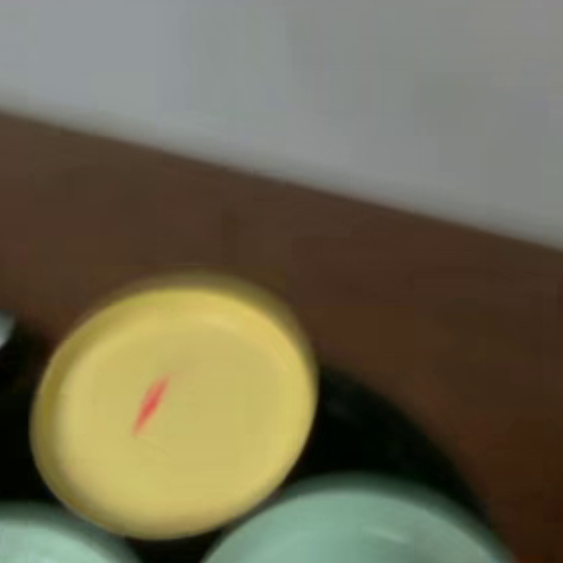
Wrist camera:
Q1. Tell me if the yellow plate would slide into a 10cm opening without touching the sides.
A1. No.

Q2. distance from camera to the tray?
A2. 45.2cm.

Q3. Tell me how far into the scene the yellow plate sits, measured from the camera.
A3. 44.7cm.

